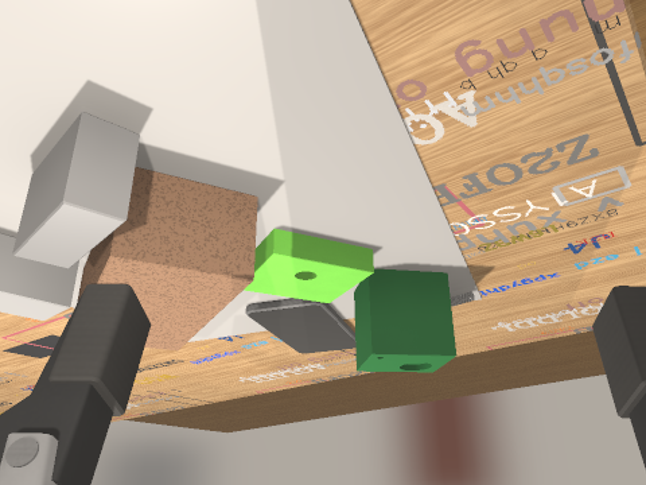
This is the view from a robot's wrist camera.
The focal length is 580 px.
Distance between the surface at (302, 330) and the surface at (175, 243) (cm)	25.8
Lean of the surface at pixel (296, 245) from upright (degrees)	0
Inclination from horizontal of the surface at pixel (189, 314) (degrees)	0
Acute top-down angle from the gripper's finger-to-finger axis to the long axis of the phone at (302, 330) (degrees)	77
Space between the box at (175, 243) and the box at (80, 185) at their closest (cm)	0.5
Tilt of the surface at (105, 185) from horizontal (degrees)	90
